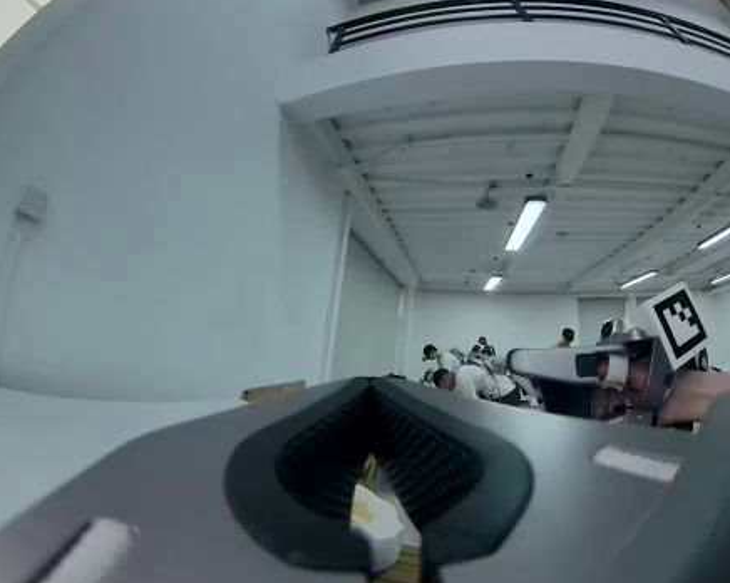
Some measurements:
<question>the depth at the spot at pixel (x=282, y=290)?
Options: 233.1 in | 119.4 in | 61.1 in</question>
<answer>61.1 in</answer>
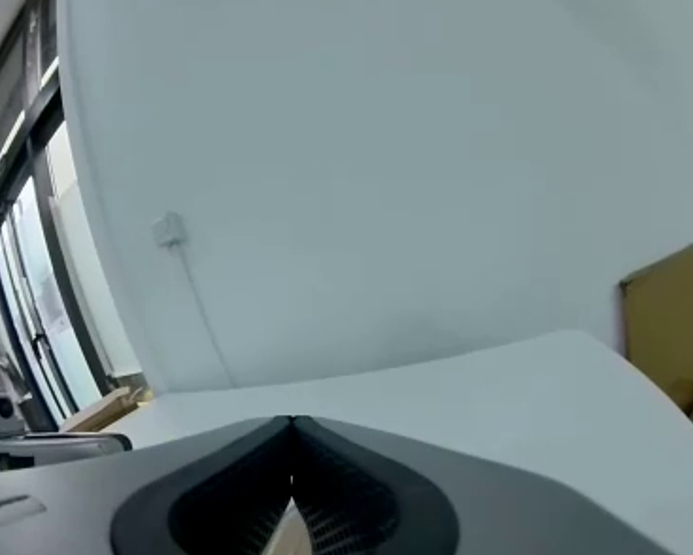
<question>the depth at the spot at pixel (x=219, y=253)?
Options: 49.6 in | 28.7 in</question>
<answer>28.7 in</answer>
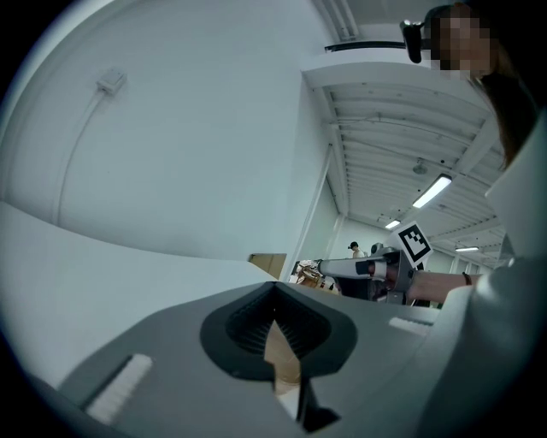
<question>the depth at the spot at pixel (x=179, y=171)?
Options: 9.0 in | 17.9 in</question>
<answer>17.9 in</answer>
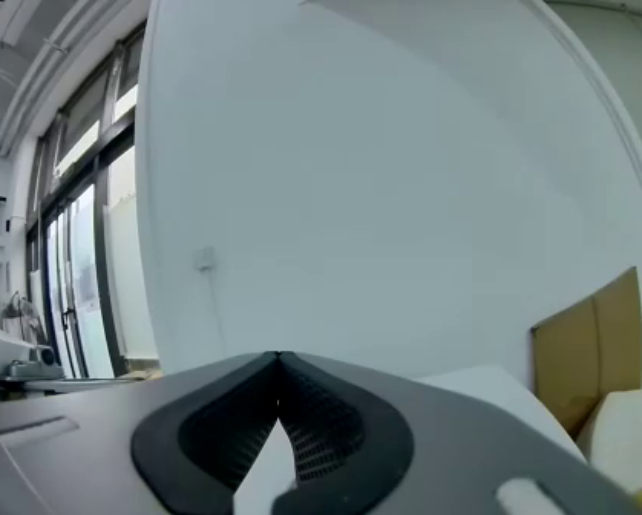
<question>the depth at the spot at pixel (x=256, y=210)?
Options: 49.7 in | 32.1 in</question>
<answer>32.1 in</answer>
